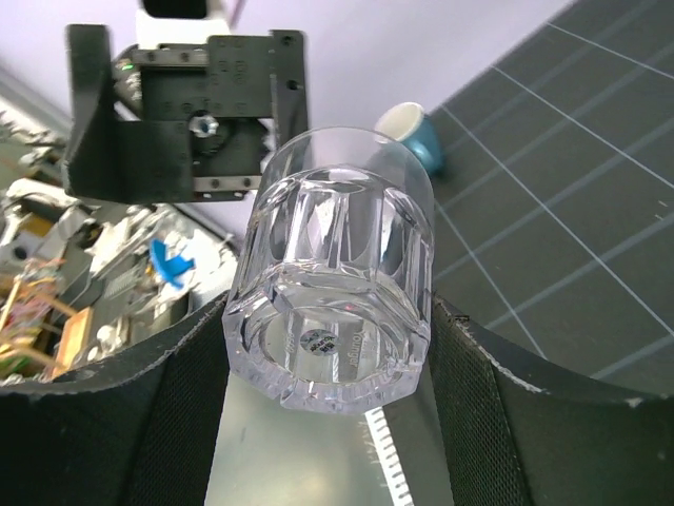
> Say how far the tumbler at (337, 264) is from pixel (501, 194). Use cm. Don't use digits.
fifty-one centimetres
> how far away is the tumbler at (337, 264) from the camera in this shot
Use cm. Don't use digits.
twelve centimetres
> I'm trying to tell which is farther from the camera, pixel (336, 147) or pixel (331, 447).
pixel (331, 447)
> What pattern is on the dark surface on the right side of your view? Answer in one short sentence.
It has a grid of thin white lines.
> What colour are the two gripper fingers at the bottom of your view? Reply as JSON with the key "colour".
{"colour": "black"}
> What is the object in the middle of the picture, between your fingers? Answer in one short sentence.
It is a clear, faceted drinking glass.
